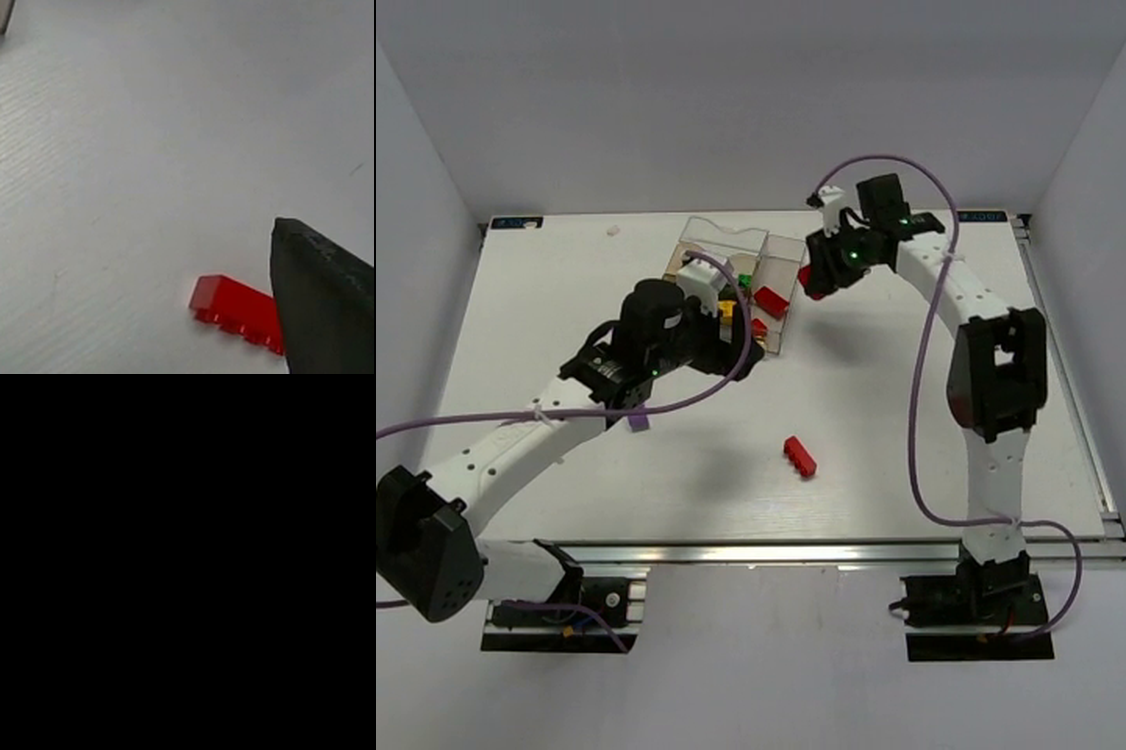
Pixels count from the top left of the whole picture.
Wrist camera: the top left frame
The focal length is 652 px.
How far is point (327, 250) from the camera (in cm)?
11.8
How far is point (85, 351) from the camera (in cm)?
34.5
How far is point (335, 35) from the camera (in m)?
0.427
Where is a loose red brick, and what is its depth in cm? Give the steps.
Pixel: (233, 312)
Endpoints: (232, 335), (252, 287)
Span in the image = sqrt((252 - 232)**2 + (335 - 287)**2) = 52 px
Actual span ~ 2.8 cm
Distance = focal length * actual span / span in the image = 652 * 2.8 / 52 = 35.1 cm
